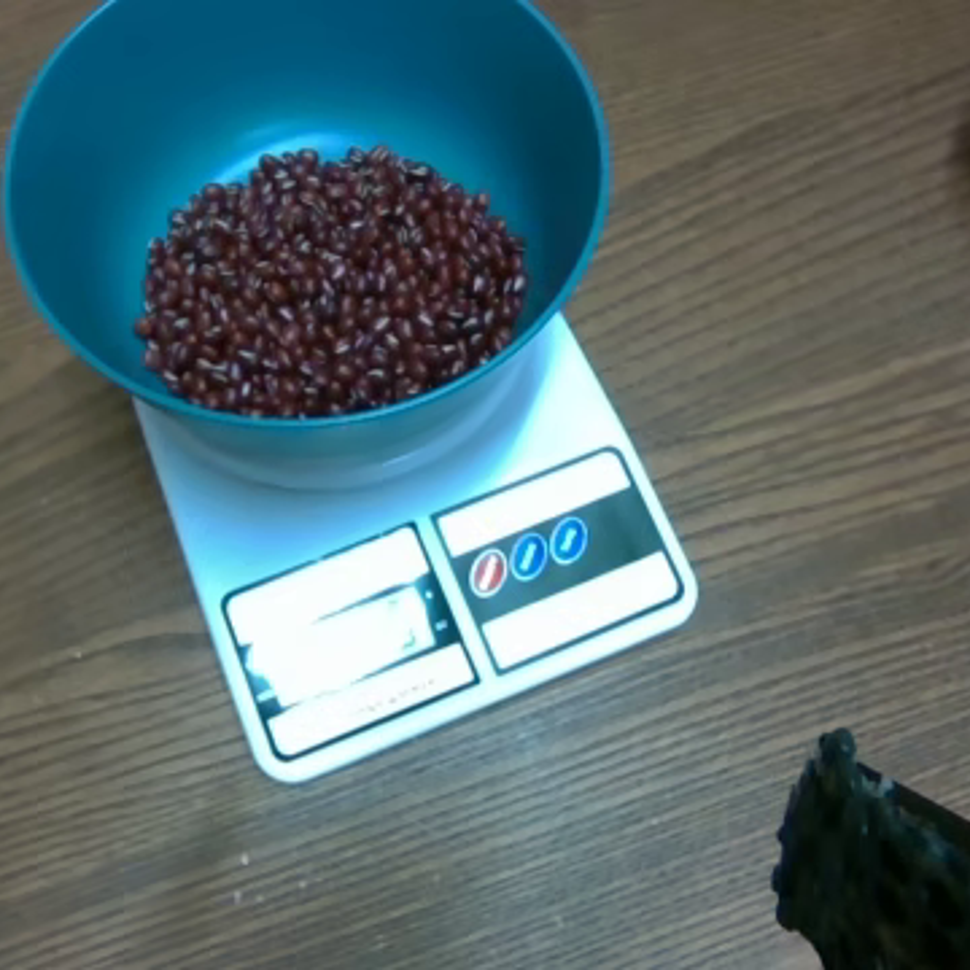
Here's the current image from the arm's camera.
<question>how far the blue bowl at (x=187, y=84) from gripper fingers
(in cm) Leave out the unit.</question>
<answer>26.5</answer>
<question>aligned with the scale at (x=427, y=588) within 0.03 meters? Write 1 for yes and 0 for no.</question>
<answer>0</answer>
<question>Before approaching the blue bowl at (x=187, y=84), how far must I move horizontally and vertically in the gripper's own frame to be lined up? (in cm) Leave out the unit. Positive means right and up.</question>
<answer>-6.6, 6.5</answer>
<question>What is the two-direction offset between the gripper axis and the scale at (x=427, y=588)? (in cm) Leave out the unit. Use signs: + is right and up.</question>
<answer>1.3, -8.1</answer>
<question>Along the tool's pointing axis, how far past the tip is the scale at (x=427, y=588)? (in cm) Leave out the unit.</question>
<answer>16.8</answer>
